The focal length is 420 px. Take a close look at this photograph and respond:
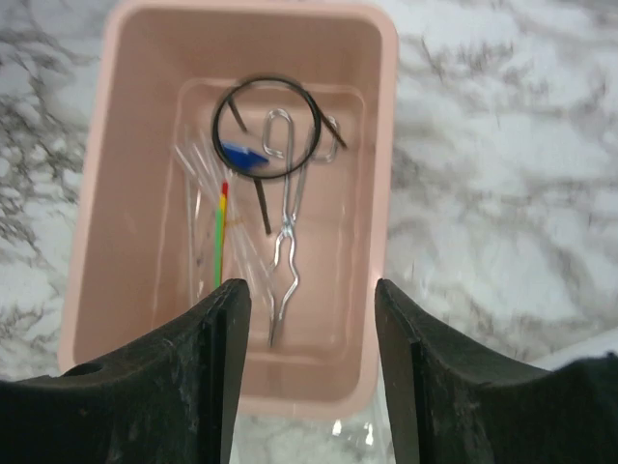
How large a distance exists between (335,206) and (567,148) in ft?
0.808

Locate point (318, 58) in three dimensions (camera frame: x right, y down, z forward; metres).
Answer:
(0.008, -0.147, 0.356)

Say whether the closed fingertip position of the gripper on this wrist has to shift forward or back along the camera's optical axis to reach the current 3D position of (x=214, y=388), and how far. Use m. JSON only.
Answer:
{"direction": "back", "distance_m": 0.046}

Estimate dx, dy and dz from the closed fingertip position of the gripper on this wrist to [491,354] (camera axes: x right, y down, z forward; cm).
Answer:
(3.5, 0.4, -6.8)

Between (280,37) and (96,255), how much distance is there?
21.6cm

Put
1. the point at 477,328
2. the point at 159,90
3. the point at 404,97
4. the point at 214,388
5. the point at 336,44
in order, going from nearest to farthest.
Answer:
1. the point at 214,388
2. the point at 336,44
3. the point at 159,90
4. the point at 477,328
5. the point at 404,97

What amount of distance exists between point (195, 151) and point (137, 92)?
0.318ft

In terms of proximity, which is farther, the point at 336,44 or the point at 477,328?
the point at 477,328

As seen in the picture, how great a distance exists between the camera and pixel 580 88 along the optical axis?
1.394ft

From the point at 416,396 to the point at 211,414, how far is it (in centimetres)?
5.0

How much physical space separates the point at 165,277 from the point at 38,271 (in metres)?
0.154

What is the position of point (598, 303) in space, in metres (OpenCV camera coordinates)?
(0.284, 0.070, 0.396)

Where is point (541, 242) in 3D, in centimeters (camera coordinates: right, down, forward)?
(23.3, 1.0, 40.8)

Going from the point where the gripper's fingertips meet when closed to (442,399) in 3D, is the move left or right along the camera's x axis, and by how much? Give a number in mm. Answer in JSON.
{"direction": "right", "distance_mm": 20}

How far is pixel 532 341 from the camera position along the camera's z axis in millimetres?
397

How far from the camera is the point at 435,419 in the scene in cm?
6.6

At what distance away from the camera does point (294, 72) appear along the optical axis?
15.15 inches

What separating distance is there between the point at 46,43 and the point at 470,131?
0.475 m

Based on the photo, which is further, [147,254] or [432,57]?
[432,57]

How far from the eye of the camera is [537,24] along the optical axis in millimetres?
437

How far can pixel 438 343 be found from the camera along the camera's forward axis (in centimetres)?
8.5

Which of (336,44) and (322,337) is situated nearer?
(336,44)

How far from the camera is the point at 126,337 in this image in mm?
345

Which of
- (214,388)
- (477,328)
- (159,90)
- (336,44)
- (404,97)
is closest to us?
(214,388)

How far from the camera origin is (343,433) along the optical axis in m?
0.400

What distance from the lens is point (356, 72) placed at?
36.4cm

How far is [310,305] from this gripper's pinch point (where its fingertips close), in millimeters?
271
